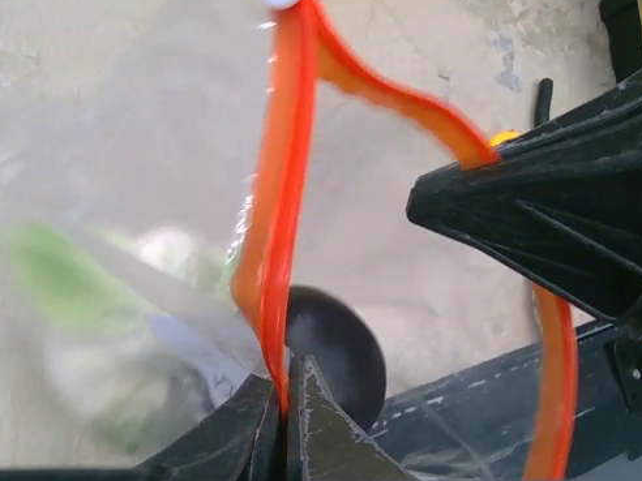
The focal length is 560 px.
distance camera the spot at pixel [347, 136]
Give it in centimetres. 46.3cm.
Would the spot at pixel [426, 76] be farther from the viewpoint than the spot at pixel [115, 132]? Yes.
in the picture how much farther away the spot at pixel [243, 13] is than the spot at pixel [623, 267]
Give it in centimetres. 26.7cm.
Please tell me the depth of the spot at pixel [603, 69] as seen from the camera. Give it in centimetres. 61.2cm.
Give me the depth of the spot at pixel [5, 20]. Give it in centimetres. 37.2cm.
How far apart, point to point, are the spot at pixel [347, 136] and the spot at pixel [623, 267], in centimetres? 31.0cm.
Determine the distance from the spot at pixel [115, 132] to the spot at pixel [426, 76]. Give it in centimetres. 27.3cm.
